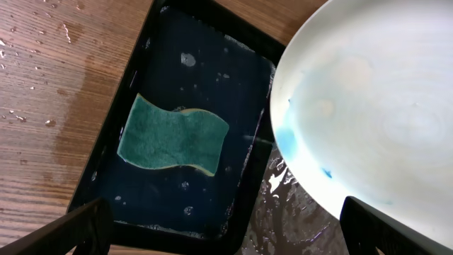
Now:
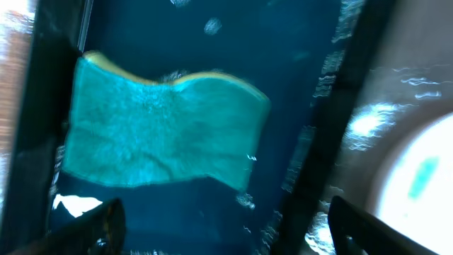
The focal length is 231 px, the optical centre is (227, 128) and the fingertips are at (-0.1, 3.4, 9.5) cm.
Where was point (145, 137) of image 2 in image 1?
[165, 140]
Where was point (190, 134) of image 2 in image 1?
[189, 140]
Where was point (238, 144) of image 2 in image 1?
[213, 148]
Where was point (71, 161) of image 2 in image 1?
[121, 151]
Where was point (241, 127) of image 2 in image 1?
[214, 138]
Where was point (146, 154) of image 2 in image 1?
[164, 150]
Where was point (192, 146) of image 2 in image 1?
[189, 147]
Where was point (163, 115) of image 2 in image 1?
[177, 128]
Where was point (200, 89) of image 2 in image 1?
[197, 116]
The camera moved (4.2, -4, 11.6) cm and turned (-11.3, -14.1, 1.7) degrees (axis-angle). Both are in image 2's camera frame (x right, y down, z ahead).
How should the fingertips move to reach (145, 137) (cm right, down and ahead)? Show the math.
Match in image 1: (165, 140)
Lens distortion: small
With the camera's turn undone = (165, 140) rotated by (11.3, 14.1, -1.7) degrees = (223, 95)
Shift in x = 223 - 145 = 78 px
Pixels from centre = 223 - 227 = -4 px
Depth = (focal length * move right - pixels from centre * move ahead) / shift = (231 * 4.2 - (-4) * 11.6) / 78 = (970.2 - (-46.4)) / 78 = 1016.6 / 78 = 13.0 cm
Right of the camera = (x - centre x) * depth / focal length = (145 - 227) * 13.0 / 231 = -4.6 cm
Down from the camera = (y - centre y) * depth / focal length = (137 - 128) * 13.0 / 231 = 0.5 cm
From the fingertips = (right, down, depth) - fingertips = (-4.6, 0.5, 13.0) - (-0.1, 3.4, 9.5) = (-4.5, -2.9, 3.5) cm
If I closed now, would that point be between the fingertips? no
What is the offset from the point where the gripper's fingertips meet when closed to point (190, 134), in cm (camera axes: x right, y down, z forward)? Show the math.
Match in image 1: (189, 140)
Lens distortion: small
With the camera's turn undone = (189, 140) rotated by (11.3, 14.1, -1.7) degrees = (246, 94)
Shift in x = 246 - 190 = 56 px
Pixels from centre = 246 - 227 = 19 px
Depth = (focal length * move right - pixels from centre * move ahead) / shift = (231 * 4.2 - 19 * 11.6) / 56 = (970.2 - 220.4) / 56 = 749.8 / 56 = 13.4 cm
Right of the camera = (x - centre x) * depth / focal length = (190 - 227) * 13.4 / 231 = -2.1 cm
Down from the camera = (y - centre y) * depth / focal length = (134 - 128) * 13.4 / 231 = 0.3 cm
From the fingertips = (right, down, depth) - fingertips = (-2.1, 0.3, 13.4) - (-0.1, 3.4, 9.5) = (-2.0, -3.1, 3.9) cm
If I closed now, would that point be between the fingertips? no
